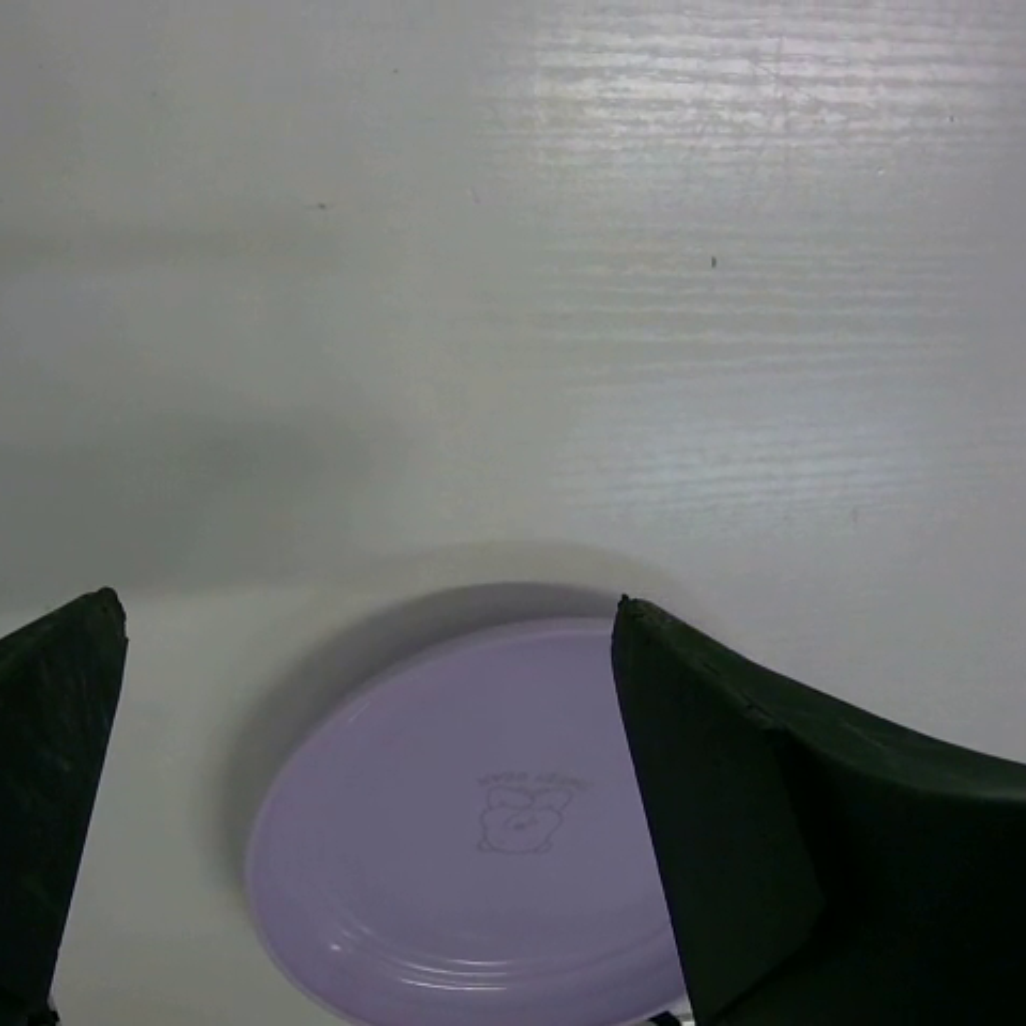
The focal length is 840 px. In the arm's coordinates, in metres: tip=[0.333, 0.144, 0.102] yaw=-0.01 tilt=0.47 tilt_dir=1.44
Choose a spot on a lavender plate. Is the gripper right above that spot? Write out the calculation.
Lavender plate: pixel (454, 860)
Going straight down, the gripper lands at: (366, 451)
Gap right in the image ≈ 0.027 m
Gap up in the image ≈ -0.162 m
Image right, in the arm's axes = (cos(yaw), sin(yaw)) = (cos(-0.01), sin(-0.01)) = (1.000, -0.010)
Image up, in the arm's axes = (-sin(yaw), cos(yaw)) = (0.010, 1.000)
Move = gap right × image right + gap up × image up = 0.027 × (1.000, -0.010) + (-0.162) × (0.010, 1.000) = (0.025, -0.162) m
Goal = tip + move = (0.333, 0.144) + (0.025, -0.162) = (0.358, -0.018) m
Length of the move = √(0.025² + (-0.162)²) = 0.164 m
Lined up (within 0.02 m)? 0.164 ≥ 0.02, so no
